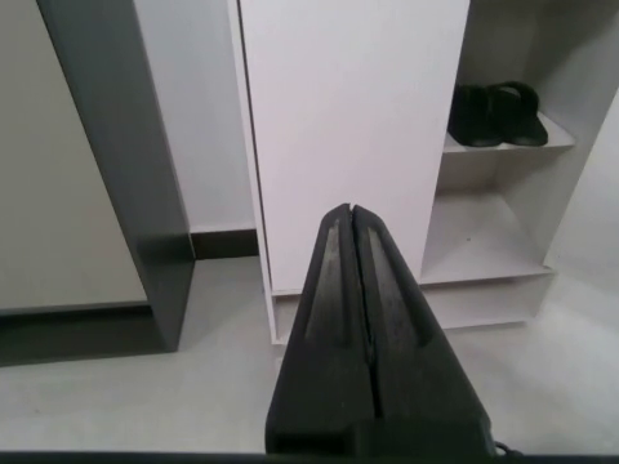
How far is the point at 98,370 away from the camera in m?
0.74

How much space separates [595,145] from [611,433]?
1.523 ft

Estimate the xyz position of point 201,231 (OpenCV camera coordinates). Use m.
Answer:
(-0.240, -0.001, 0.942)

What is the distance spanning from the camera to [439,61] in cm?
49.0

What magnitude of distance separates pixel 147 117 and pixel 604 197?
730 millimetres

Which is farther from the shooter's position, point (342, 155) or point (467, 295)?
point (467, 295)

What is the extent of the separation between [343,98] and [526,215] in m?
0.47

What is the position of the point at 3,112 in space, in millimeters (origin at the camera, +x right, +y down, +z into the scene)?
(-352, -137, 486)

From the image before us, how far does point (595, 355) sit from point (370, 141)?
1.984 ft

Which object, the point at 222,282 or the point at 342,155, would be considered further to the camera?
the point at 222,282

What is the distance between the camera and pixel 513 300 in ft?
2.62

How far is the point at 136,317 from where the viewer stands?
793 mm

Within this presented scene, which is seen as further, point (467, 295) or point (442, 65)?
point (467, 295)

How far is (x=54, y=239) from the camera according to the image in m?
0.59

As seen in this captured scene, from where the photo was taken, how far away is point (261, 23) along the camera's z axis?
0.46 meters

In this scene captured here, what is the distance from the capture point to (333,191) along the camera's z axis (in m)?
0.59

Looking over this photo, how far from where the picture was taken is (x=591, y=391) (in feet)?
2.31

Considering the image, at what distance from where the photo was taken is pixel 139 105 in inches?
26.71

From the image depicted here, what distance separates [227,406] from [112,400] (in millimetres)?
194

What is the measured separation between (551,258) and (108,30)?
0.77m

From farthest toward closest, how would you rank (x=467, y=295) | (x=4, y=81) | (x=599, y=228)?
1. (x=467, y=295)
2. (x=599, y=228)
3. (x=4, y=81)

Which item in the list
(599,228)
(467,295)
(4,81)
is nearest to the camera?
(4,81)

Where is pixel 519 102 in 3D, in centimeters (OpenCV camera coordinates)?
(34.9, -21.5, 68.7)
